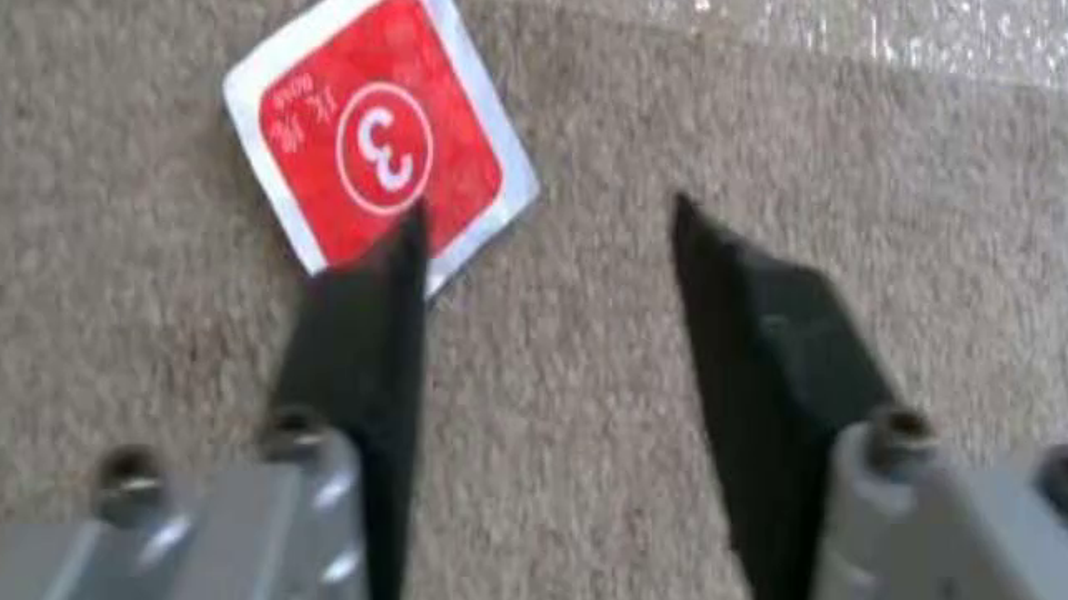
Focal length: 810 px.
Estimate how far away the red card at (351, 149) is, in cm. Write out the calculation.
Real size ≈ 5.7 cm
Endpoints: (266, 193), (490, 78)
Apparent size = √((490 − 266)² + (193 − 78)²) = 252 px
Depth = focal length × real size ÷ apparent size = 810 × 5.7 ÷ 252 = 18.3 cm
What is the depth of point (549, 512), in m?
0.202
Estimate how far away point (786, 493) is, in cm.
9.2
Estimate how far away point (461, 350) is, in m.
0.193
